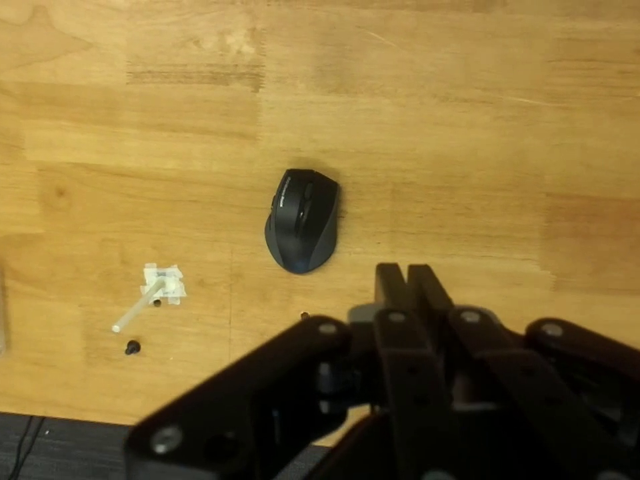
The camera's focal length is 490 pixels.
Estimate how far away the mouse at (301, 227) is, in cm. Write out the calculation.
True span ~ 10.1 cm
Endpoints: (298, 273), (305, 169)
Span in the image = sqrt((305 - 298)**2 + (273 - 169)**2) = 104 px
Depth = focal length * true span / span in the image = 490 * 10.1 / 104 = 47.6 cm
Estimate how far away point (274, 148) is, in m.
0.477
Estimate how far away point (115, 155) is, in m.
0.495
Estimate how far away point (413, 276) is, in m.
0.163
